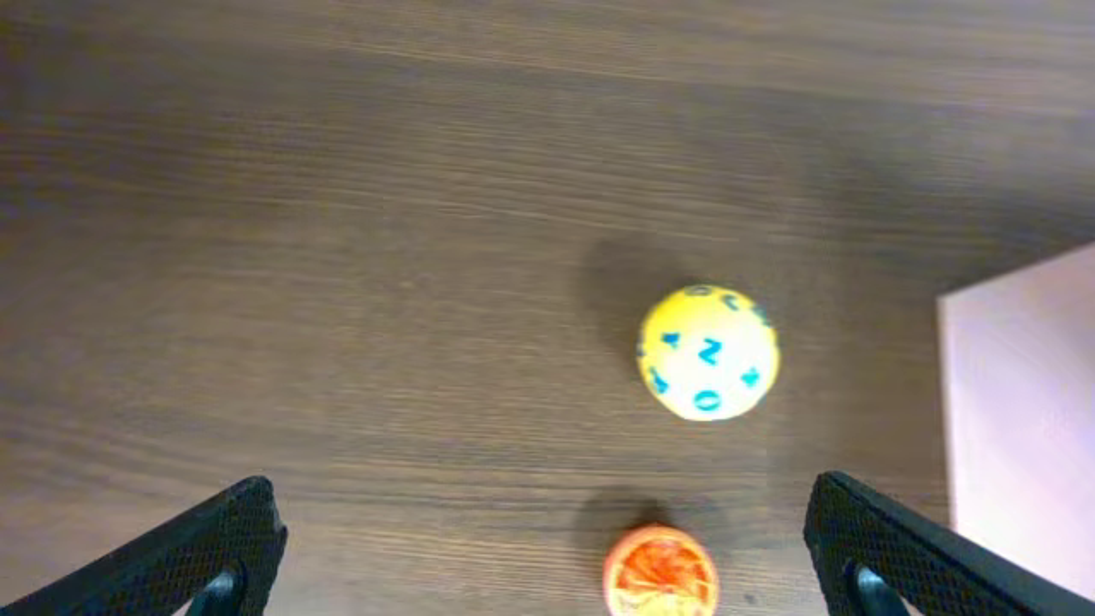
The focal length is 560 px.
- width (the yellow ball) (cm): 6.4
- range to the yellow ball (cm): 24.7
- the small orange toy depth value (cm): 26.0
